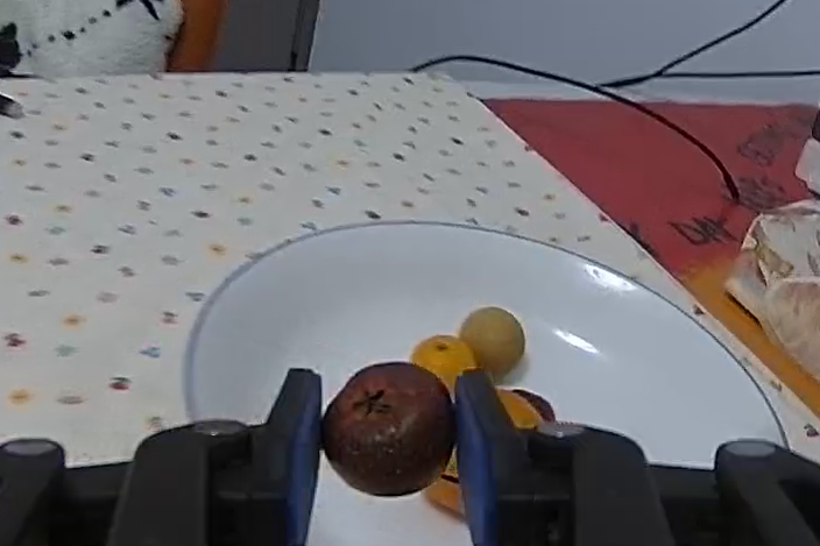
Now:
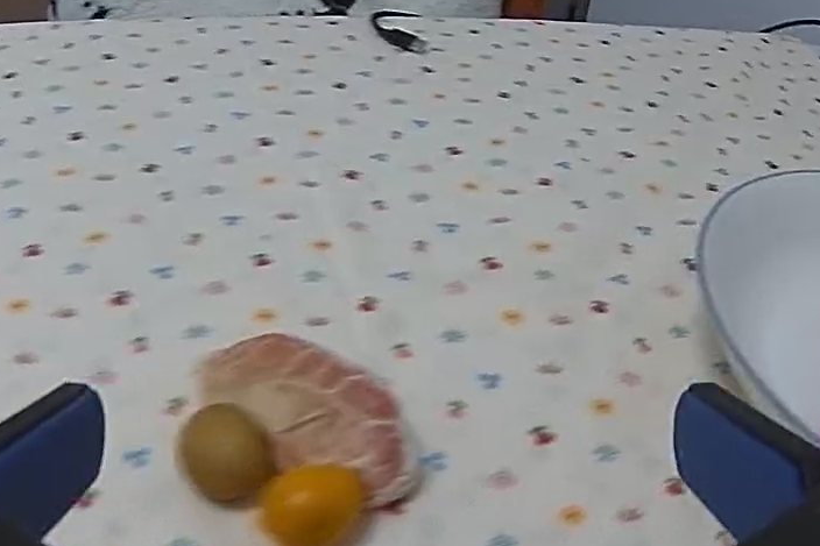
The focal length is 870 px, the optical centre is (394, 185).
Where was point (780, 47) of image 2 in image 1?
[425, 85]
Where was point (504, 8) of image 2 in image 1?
[169, 60]
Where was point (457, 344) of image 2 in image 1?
out of view
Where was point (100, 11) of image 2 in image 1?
out of view
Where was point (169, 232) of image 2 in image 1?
out of view
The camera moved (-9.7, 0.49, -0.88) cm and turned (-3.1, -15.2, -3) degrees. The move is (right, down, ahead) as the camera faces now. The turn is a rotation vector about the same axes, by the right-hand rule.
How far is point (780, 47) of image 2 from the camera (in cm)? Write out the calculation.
Match in image 1: (425, 85)
Lens distortion: too large to triangulate
Estimated depth ≈ 58.2 cm
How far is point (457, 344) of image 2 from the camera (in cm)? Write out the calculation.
Match in image 1: out of view, so can't triangulate
Estimated depth ≈ 29.3 cm
